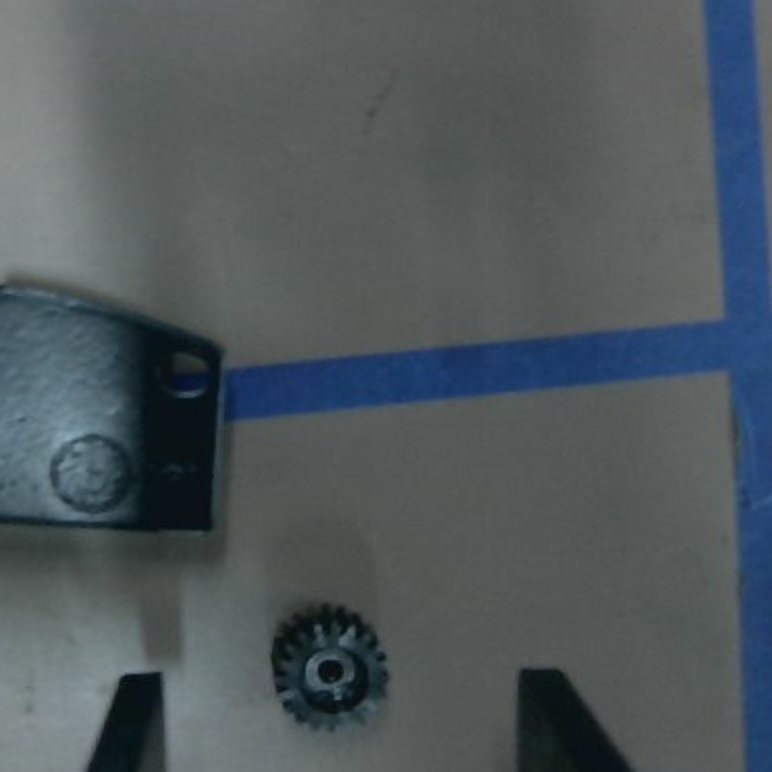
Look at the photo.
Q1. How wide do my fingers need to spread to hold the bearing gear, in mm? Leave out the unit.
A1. 21

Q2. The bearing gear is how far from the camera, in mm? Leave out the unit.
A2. 177

